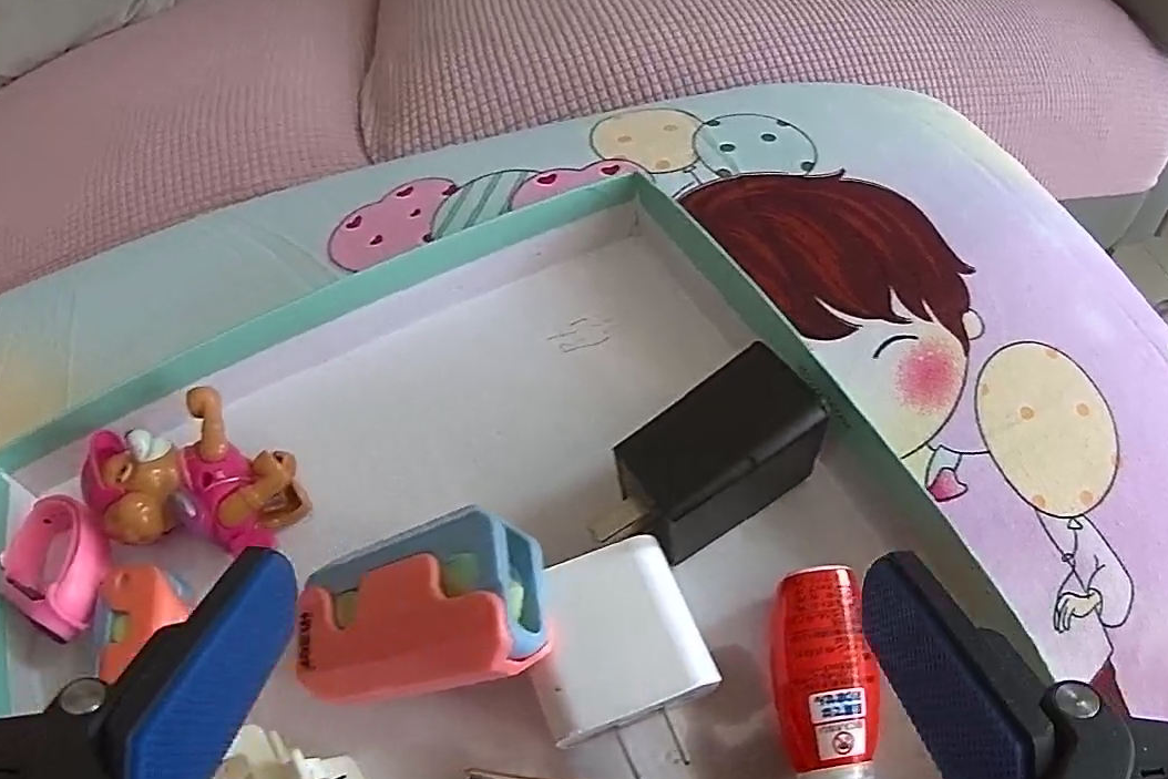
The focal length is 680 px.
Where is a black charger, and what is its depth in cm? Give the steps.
Pixel: (723, 453)
Edges: (642, 513), (811, 387)
Span in pixels = √((811 - 642)² + (513 - 387)²) = 211 px
True span ≈ 5.4 cm
Depth = focal length · true span / span in pixels = 680 · 5.4 / 211 = 17.4 cm
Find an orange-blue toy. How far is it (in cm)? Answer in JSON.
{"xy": [423, 608], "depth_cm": 14.4}
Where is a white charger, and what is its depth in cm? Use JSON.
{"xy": [628, 642], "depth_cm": 14.7}
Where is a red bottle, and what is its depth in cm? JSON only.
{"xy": [825, 669], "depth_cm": 14.4}
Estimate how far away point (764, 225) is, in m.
0.264
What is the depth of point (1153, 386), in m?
0.192
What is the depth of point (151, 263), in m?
0.299
